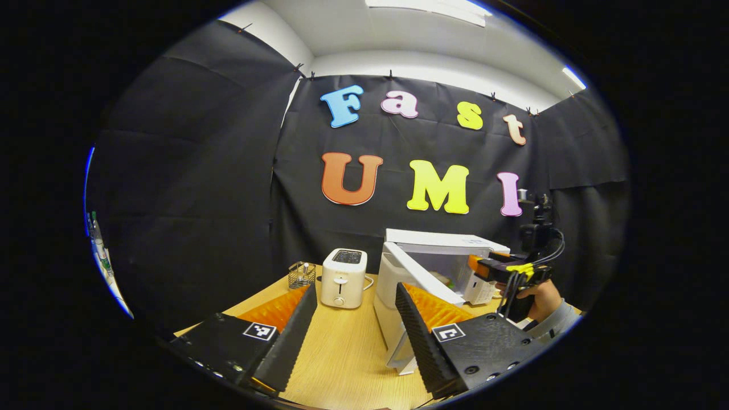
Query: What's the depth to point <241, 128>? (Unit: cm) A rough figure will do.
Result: Approx. 65 cm
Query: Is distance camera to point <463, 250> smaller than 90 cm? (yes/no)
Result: Yes
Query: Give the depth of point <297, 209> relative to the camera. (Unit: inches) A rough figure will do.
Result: Approx. 36 in
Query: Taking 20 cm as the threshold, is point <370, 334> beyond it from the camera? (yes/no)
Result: Yes
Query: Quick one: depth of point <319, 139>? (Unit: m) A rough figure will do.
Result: Approx. 0.93 m
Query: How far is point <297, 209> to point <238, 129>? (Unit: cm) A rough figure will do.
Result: Approx. 57 cm
